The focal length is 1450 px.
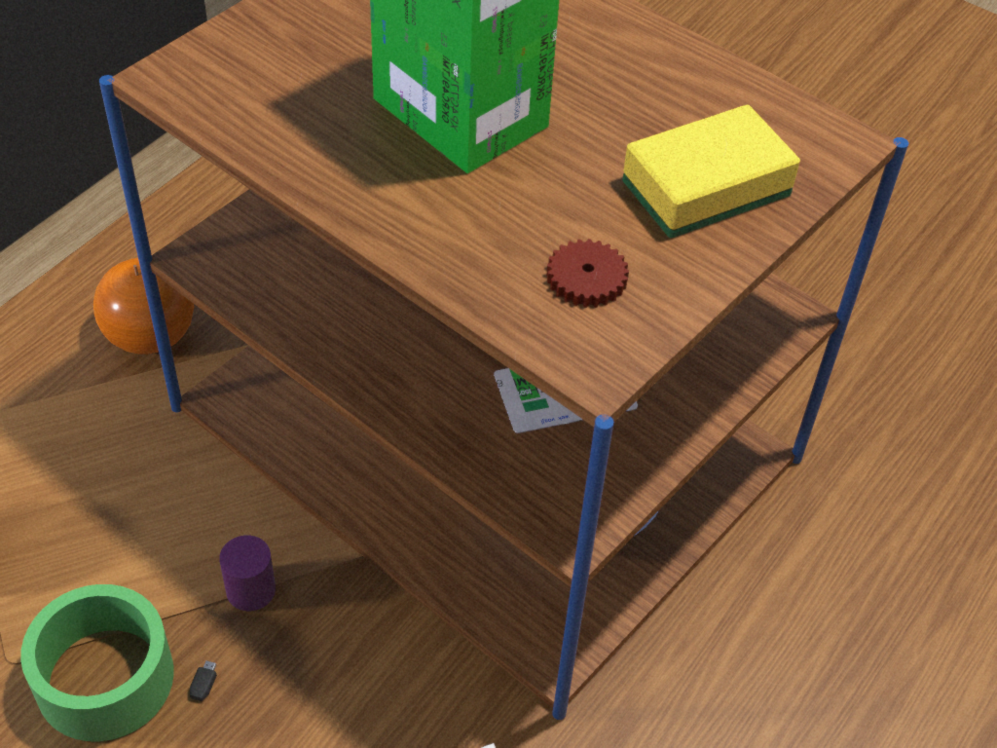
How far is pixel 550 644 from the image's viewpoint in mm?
1031

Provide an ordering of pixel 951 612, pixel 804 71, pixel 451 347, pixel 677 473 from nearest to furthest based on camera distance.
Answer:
pixel 677 473 → pixel 451 347 → pixel 951 612 → pixel 804 71

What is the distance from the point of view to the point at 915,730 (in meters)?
1.012

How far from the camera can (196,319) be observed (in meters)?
1.229

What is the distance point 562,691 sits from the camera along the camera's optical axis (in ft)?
3.193

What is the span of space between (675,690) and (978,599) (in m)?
0.247

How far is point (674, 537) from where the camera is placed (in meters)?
1.093

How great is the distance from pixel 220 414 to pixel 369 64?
34.9cm

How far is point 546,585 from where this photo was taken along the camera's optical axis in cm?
106.2

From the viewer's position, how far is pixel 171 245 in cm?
104.3

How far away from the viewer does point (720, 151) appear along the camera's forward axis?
2.768ft

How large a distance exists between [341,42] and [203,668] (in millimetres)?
440

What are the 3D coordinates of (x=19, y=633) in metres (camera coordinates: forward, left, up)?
(1.032, 0.341, -0.185)

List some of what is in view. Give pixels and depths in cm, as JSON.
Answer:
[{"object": "gear", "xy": [587, 273], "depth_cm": 80.7}, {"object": "plug", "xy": [203, 681], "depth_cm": 100.7}]

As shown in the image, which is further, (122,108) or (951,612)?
(122,108)

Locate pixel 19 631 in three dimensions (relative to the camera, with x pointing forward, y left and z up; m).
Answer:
(1.033, 0.341, -0.184)

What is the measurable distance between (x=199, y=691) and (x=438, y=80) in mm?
457

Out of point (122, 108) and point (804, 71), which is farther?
point (122, 108)
